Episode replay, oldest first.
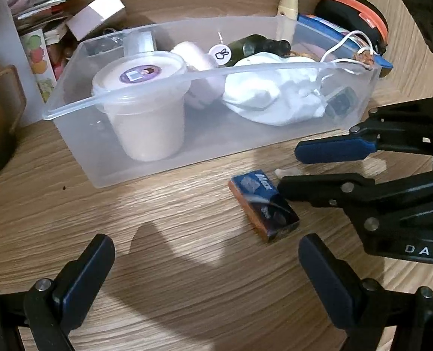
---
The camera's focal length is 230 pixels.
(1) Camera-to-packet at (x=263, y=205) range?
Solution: 0.14 m
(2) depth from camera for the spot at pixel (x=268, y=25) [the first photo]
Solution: 0.25 m
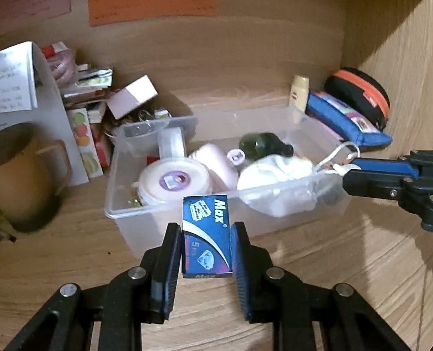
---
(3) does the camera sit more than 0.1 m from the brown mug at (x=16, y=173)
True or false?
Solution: True
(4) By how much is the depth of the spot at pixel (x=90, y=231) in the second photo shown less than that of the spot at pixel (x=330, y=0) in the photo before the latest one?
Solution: 0.06 m
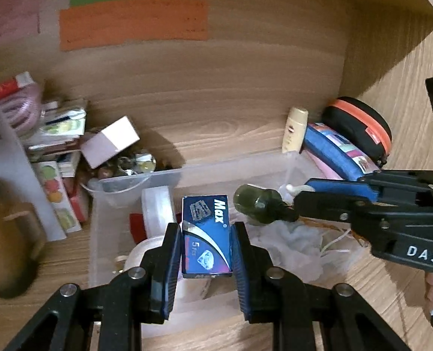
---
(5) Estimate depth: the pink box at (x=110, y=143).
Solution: 0.25 m
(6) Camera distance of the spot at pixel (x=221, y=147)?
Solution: 0.41 m
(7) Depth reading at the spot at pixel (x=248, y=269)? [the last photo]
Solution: 0.08 m
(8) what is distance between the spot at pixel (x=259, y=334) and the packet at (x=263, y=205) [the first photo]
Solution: 0.08 m
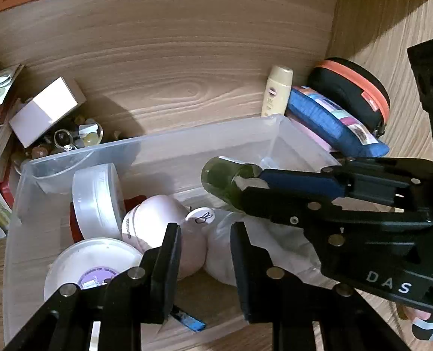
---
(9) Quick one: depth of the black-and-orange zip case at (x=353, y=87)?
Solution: 0.29 m
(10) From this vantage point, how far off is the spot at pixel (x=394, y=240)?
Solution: 0.07 m
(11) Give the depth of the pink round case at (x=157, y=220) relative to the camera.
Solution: 0.14 m
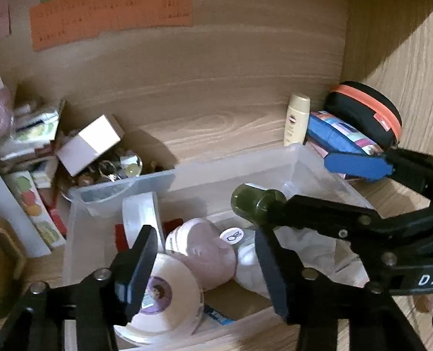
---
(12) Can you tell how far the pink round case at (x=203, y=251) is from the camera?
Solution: 0.17 m
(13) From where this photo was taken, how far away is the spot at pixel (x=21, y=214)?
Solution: 0.17 m
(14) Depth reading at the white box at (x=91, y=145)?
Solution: 0.22 m
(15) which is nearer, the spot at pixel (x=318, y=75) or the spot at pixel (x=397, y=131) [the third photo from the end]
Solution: The spot at pixel (x=397, y=131)
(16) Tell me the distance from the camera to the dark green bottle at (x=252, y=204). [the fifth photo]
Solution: 0.22 m
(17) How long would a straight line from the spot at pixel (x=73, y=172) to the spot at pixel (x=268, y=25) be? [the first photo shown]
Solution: 0.28 m
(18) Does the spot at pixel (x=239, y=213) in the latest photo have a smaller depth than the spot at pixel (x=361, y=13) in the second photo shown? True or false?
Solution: True
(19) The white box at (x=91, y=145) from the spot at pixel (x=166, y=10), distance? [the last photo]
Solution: 0.19 m
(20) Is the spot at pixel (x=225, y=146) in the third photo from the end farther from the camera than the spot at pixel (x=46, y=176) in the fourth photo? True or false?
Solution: True
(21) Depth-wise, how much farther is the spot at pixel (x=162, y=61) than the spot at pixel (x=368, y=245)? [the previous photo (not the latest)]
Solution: 0.18 m
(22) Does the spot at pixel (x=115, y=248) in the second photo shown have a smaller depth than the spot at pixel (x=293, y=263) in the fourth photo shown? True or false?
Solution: False
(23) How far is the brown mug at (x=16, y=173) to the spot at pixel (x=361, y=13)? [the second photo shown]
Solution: 0.65 m
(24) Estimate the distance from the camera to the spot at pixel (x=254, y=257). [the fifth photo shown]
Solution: 0.17 m
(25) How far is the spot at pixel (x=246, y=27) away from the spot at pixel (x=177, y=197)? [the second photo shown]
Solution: 0.34 m
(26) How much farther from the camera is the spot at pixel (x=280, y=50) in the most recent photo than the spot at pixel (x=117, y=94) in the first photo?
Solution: 0.22 m
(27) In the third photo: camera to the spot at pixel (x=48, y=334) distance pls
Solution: 0.04 m
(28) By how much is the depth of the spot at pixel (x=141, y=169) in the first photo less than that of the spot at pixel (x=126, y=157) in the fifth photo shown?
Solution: 0.11 m
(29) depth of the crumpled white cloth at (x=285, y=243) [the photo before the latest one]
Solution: 0.14 m
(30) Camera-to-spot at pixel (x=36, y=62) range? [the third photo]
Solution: 0.21 m
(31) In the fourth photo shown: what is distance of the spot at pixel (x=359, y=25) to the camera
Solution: 0.28 m
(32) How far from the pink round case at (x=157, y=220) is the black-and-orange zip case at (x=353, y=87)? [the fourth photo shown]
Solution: 0.33 m
